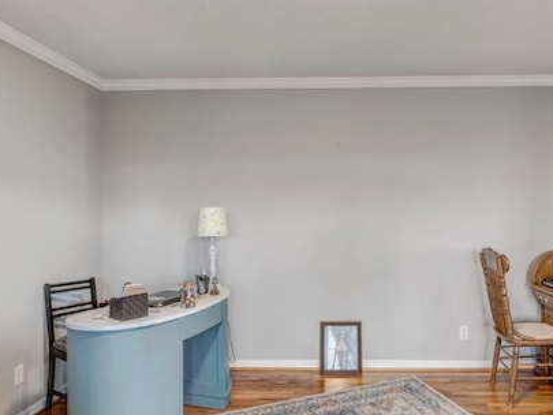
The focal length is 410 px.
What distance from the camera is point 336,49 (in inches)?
112

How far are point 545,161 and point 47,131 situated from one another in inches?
154

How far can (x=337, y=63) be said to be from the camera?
3116 millimetres

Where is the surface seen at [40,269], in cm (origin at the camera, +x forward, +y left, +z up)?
(310, 162, -44)

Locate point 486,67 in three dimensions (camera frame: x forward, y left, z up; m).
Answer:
(3.07, -1.66, 1.11)

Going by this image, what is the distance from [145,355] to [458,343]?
252 cm

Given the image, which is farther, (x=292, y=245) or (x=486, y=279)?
(x=292, y=245)

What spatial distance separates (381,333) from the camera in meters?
3.46

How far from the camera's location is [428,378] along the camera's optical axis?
3209 millimetres

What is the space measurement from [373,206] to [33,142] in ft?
8.37

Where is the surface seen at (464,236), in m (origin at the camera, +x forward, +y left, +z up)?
(3.36, -1.63, -0.25)

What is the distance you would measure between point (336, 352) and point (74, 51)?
3.05 meters

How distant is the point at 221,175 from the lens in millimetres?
3666

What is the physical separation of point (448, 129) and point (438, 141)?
133mm

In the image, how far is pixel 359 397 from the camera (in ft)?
9.59

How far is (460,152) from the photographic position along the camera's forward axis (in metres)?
3.37

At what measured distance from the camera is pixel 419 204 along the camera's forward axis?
342 centimetres

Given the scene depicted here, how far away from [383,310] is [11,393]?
8.83ft

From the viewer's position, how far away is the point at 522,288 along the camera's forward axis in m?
3.27

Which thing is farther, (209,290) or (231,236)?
(231,236)
